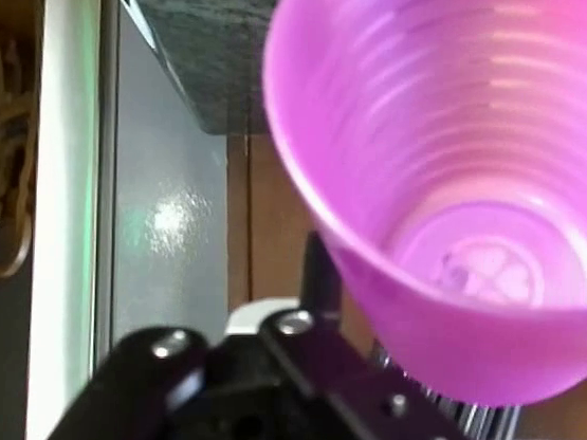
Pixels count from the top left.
### Please report the distance between the lens and the spot at pixel [19, 232].
1. 1.78 m
2. 1.14 m
3. 2.76 m
4. 0.73 m
3.

### Identify the one closer to the camera: the spot at pixel [60, 149] or the spot at pixel [350, 250].
1. the spot at pixel [60, 149]
2. the spot at pixel [350, 250]
2.

### Distance of the spot at pixel [83, 416] from the lens?
1. 0.27 m
2. 0.45 m
3. 0.10 m
4. 0.17 m
3.

### What's the 3D distance the spot at pixel [305, 228] to the spot at pixel [94, 41]?
1. 0.29 m
2. 0.56 m
1.

### How far does the spot at pixel [305, 228] lie from the point of view of this shot?
1. 0.73 m
2. 0.48 m
3. 0.31 m
1.

### In this picture, how far from the camera is the spot at pixel [94, 41]?
1. 0.80 m
2. 0.40 m
1.

### Distance of the spot at pixel [87, 273] from the lens?
1. 0.21 m
2. 0.77 m
3. 0.40 m
2.

### I'm wondering how far the spot at pixel [350, 250] is from the spot at pixel [19, 232].
1. 5.93 m
2. 2.82 m
2.

